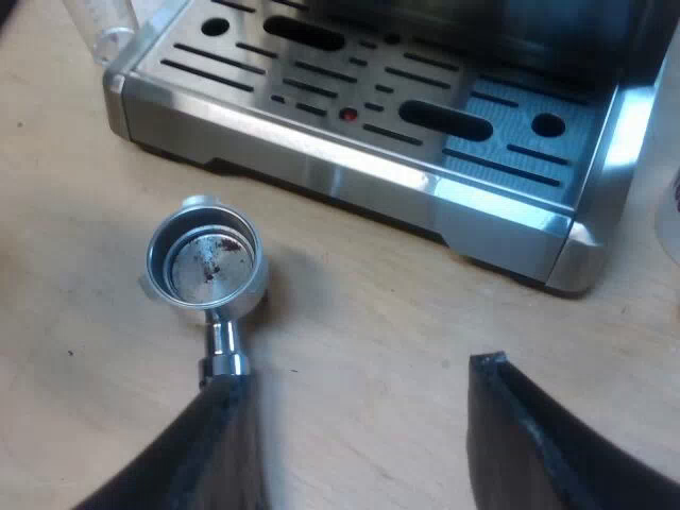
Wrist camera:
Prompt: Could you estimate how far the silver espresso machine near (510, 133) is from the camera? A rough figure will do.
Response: 372 mm

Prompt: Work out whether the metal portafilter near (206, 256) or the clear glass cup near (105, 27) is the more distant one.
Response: The clear glass cup

